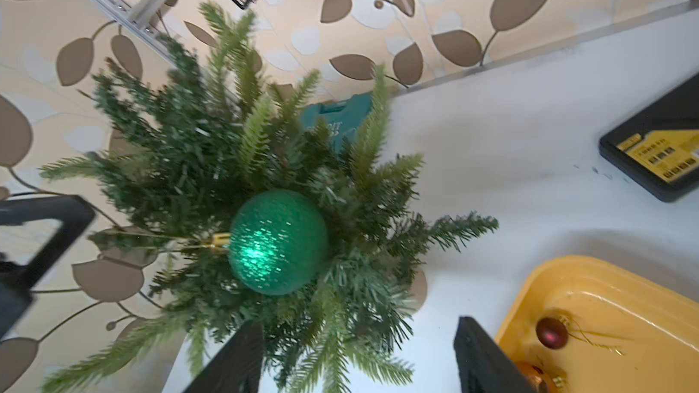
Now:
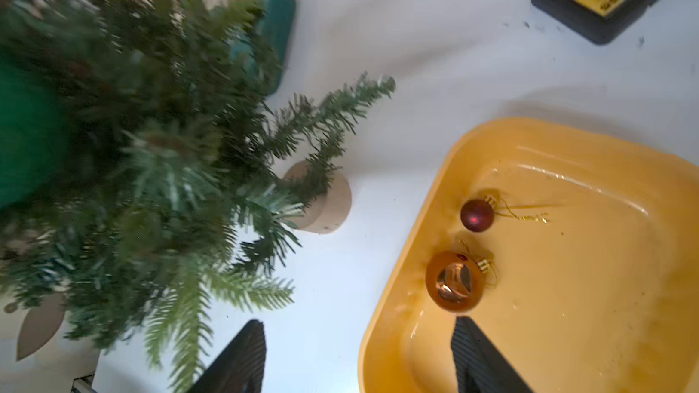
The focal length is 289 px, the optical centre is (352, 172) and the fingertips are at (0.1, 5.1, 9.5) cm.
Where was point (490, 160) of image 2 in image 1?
[563, 284]
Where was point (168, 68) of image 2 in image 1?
[363, 205]
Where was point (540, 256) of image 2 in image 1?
[615, 385]
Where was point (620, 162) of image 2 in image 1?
[690, 315]
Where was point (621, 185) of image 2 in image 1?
[692, 334]
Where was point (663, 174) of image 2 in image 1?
out of view
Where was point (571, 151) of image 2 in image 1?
[641, 294]
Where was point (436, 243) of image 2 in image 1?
[512, 352]
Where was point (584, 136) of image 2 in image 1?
[653, 287]
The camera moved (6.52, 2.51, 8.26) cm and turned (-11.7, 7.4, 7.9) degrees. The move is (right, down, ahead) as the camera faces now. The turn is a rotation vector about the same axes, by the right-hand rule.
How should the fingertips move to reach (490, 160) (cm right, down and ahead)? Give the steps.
Match in image 1: (563, 284)
Lens distortion: small, but non-square pixels can throw off triangulation
Depth by eye: about 26.6 cm
Right of the camera = (x - centre x) * depth / focal length = (490 - 352) * 26.6 / 289 = 12.7 cm
Down from the camera = (y - centre y) * depth / focal length = (160 - 172) * 26.6 / 289 = -1.1 cm
From the fingertips = (right, down, depth) - fingertips = (12.7, -1.1, 26.6) - (0.1, 5.1, 9.5) = (12.6, -6.2, 17.1) cm
Between the fingers? no
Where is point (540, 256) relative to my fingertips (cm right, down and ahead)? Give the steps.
Match in image 1: (615, 385)
Lens distortion: small
Corrected for the turn = (615, 385) rotated by (11.7, -7.4, -7.9) degrees = (550, 263)
Parallax in x = 550 - 540 = 10 px
Pixels from centre = 550 - 352 = 198 px
Depth = (focal length * move right - pixels from centre * move ahead) / parallax = (289 * 6.52 - 198 * 8.26) / 10 = (1884.28 - 1635.48) / 10 = 248.8 / 10 = 24.9 cm
Right of the camera: about 16.2 cm
Down from the camera: about 6.7 cm
From the fingertips = (right, down, depth) - fingertips = (16.2, 6.7, 24.9) - (0.1, 5.1, 9.5) = (16.1, 1.6, 15.4) cm
Between the fingers? no
